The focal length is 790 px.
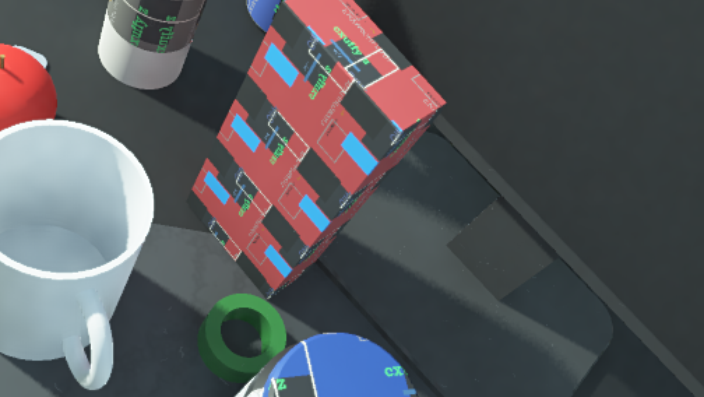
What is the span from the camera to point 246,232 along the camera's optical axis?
486mm

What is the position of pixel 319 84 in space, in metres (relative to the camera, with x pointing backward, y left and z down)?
(-0.382, 0.016, -0.055)

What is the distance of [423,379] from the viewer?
0.520 m

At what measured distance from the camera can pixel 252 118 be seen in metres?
0.429

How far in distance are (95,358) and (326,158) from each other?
14.8cm

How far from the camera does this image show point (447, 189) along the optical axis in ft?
1.997

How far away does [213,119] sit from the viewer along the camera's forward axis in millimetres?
565

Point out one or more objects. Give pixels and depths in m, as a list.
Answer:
- mug (50,225): 0.467 m
- box (309,136): 0.404 m
- monitor (666,153): 0.424 m

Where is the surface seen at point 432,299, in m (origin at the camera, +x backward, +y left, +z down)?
(-0.549, -0.056, 0.070)

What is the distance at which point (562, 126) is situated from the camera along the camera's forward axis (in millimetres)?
457

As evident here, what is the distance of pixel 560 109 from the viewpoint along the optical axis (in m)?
0.452

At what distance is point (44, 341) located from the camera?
407mm

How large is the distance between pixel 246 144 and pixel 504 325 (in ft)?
0.786
